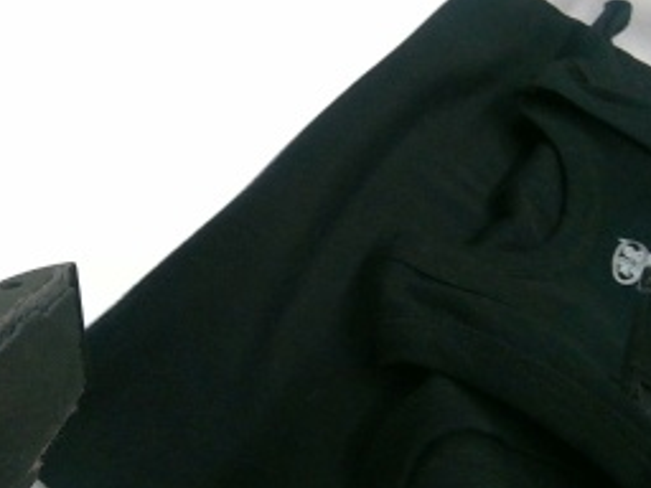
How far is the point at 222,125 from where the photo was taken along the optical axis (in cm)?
23.6

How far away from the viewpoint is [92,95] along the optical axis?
0.23m

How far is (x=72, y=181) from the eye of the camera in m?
0.20

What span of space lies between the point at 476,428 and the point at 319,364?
5.3 centimetres

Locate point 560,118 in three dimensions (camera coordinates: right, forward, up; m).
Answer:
(0.108, 0.257, 0.058)

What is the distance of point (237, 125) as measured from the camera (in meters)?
0.24

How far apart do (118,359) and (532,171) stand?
185mm

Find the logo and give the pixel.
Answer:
(639, 257)

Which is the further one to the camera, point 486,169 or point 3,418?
point 486,169

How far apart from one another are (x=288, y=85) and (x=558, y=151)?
126 mm

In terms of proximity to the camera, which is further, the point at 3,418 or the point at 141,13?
the point at 141,13

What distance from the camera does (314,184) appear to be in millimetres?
227

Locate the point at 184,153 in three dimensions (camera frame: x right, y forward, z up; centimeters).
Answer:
(-5.8, 22.3, 3.7)

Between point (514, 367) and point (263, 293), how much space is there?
8.5 cm

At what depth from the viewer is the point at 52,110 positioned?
0.22m

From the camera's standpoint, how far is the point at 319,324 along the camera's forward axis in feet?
0.63

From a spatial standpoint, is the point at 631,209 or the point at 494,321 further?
the point at 631,209

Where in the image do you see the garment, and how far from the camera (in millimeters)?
(377,324), 183 millimeters

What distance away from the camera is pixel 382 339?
0.18 metres
